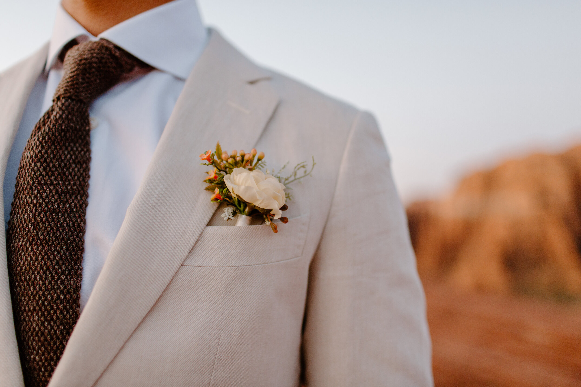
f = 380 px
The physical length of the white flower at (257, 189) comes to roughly 1.7 inches.
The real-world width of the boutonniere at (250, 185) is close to 2.7 inches.
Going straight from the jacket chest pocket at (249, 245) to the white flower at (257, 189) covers 1.8 inches.
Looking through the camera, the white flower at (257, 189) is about 10.0 inches away.
